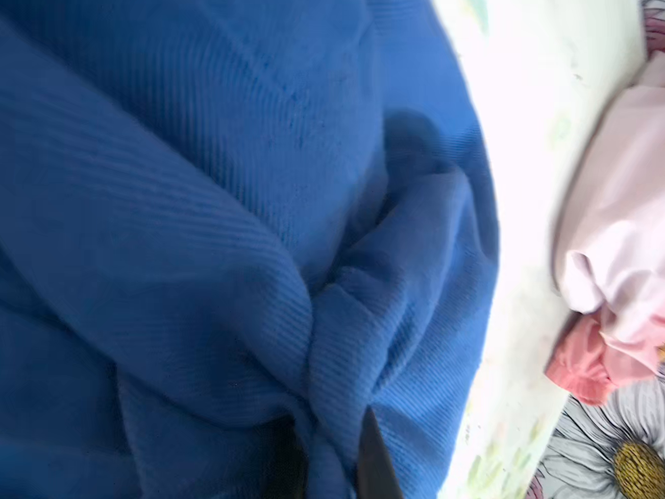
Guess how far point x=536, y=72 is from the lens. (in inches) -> 11.0
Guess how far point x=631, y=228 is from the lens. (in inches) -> 13.3
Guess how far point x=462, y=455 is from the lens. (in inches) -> 16.5
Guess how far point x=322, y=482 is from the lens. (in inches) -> 2.8
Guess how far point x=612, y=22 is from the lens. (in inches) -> 13.4
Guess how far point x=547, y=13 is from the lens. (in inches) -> 10.5
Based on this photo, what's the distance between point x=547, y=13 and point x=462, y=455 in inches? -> 17.0
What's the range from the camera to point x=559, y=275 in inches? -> 16.2
